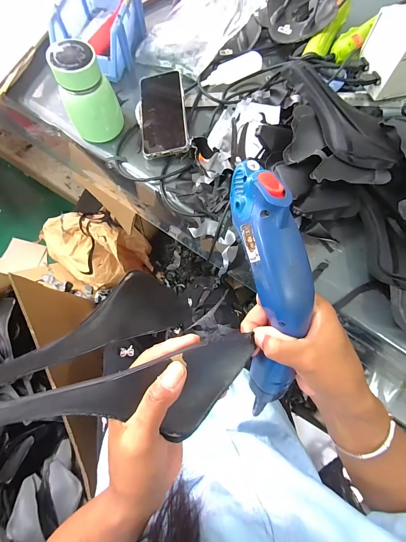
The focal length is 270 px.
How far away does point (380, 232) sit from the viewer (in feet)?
1.30

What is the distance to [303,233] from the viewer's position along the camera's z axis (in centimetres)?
42.8

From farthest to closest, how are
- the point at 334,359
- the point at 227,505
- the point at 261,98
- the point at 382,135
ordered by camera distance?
the point at 261,98
the point at 382,135
the point at 227,505
the point at 334,359

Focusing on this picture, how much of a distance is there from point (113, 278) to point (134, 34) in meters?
0.82

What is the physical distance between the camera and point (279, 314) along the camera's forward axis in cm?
20.2

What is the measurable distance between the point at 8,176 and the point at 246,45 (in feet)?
5.10

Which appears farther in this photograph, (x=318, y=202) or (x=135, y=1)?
(x=135, y=1)

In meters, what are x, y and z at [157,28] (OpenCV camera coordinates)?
(-0.085, -0.448, 0.496)

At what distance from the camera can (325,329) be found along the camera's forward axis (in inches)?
8.25

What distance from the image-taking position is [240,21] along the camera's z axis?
0.41m

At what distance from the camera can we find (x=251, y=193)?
19.4 cm

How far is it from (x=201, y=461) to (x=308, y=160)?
1.467ft

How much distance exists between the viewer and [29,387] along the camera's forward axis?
0.67m

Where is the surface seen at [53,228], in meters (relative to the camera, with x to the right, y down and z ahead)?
(-0.598, -0.169, 1.069)

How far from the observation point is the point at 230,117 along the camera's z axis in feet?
1.48

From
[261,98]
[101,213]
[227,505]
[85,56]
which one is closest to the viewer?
[227,505]

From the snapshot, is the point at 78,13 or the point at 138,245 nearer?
the point at 78,13

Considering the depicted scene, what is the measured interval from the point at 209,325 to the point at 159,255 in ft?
2.93

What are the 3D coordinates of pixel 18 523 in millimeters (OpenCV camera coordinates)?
(-367, 502, 532)

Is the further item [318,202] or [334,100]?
[334,100]

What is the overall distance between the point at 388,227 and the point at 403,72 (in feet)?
0.87

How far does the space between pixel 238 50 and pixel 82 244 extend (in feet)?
2.69

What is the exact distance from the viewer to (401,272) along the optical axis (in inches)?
14.71
